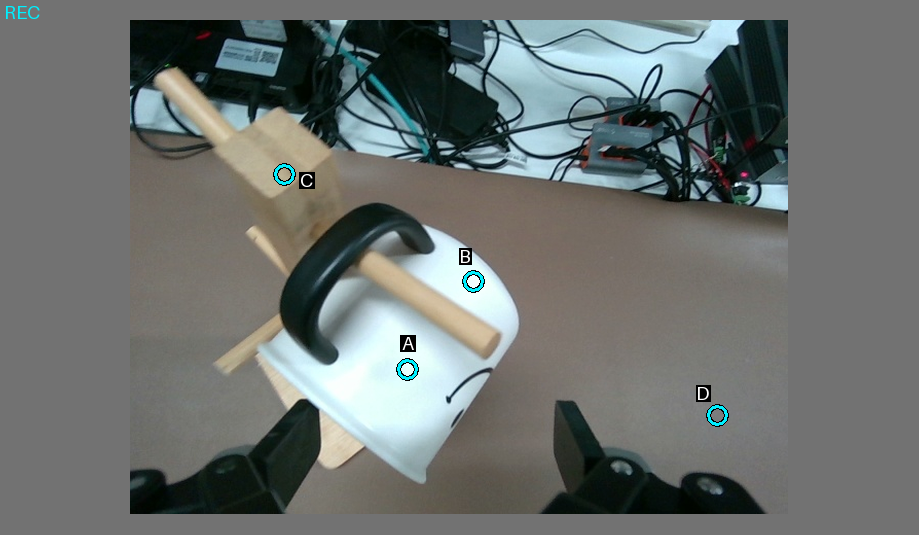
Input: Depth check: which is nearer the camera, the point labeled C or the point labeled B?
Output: point labeled C
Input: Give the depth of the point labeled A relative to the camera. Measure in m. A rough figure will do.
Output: 0.16
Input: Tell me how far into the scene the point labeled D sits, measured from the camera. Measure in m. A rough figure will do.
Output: 0.47
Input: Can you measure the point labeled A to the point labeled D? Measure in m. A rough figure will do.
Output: 0.47
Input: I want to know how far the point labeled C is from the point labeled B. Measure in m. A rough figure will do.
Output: 0.09
